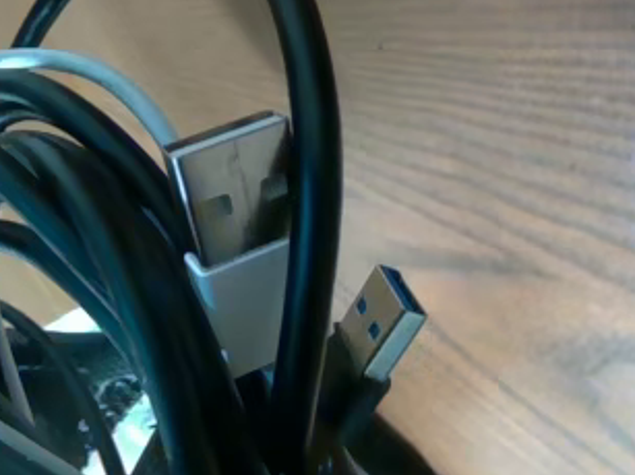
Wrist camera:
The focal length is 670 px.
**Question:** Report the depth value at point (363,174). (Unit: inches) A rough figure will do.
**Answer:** Approx. 10 inches

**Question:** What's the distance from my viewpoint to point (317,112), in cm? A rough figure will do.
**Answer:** Approx. 9 centimeters

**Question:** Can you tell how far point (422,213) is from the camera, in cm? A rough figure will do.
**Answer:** Approx. 24 centimeters

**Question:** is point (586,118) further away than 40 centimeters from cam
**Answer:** No

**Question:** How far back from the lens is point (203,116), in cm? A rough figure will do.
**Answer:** Approx. 40 centimeters

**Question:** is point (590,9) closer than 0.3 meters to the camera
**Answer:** Yes

